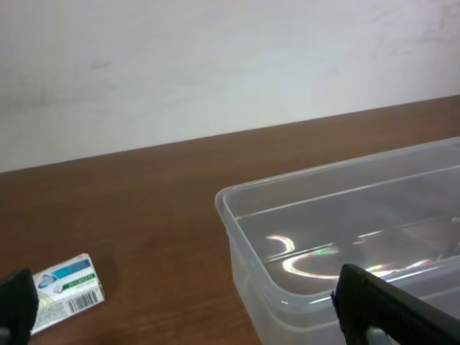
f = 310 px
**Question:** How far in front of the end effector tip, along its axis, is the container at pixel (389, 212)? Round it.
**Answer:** 8 inches ahead.

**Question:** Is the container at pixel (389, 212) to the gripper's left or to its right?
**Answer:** Right, I think.

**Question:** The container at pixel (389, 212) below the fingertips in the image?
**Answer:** No.

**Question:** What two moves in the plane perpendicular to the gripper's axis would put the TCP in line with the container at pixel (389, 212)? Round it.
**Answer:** The gripper should go 9 inches right and 4 inches down.

